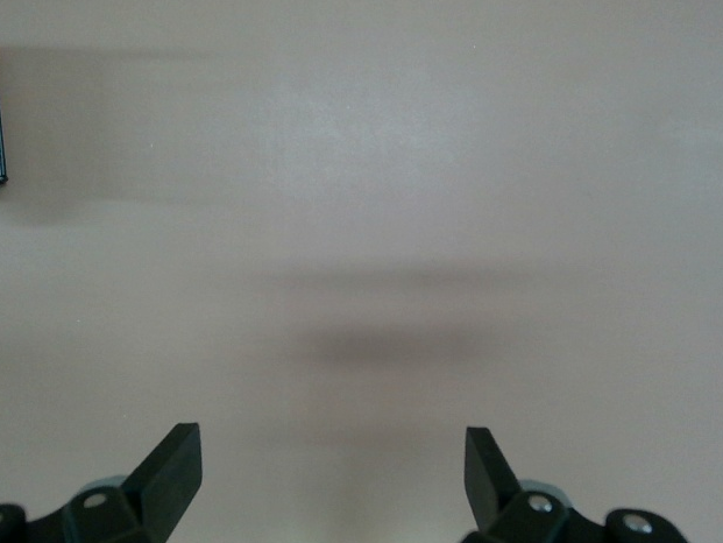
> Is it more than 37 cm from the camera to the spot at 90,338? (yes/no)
Yes.
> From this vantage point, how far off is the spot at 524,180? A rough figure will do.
54 cm.
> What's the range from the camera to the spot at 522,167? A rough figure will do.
53 cm.
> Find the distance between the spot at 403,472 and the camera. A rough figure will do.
60 cm.
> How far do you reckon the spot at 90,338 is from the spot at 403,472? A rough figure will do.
45 cm.
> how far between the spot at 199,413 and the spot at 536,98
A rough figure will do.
58 cm.
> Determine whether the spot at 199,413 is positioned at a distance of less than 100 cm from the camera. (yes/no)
Yes.
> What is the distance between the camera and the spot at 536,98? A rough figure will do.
52 cm.
